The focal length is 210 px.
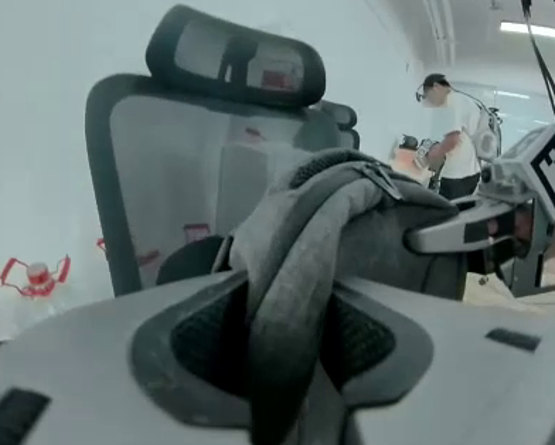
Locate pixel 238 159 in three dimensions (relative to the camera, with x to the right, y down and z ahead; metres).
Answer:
(-0.077, -0.121, 0.399)

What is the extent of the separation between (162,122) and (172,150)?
5.1 cm

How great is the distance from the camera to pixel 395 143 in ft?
7.849

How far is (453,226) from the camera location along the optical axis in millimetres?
157

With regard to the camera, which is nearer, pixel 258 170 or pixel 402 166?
pixel 258 170

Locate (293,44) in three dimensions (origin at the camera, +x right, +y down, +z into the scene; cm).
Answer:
(3.7, -38.4, 36.3)

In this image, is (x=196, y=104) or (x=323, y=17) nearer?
(x=196, y=104)

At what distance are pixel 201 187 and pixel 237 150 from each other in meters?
0.099

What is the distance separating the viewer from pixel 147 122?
28.9cm

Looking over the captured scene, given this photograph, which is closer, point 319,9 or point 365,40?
point 319,9

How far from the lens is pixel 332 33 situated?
0.954 meters

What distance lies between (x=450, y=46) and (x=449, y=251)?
401.7cm

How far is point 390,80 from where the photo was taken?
1.752 meters

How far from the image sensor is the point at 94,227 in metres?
0.504

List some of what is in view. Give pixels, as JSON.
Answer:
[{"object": "person", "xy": [442, 108]}]

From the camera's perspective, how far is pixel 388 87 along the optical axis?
5.813ft

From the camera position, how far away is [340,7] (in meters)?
0.908

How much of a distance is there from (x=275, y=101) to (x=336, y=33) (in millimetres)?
1145
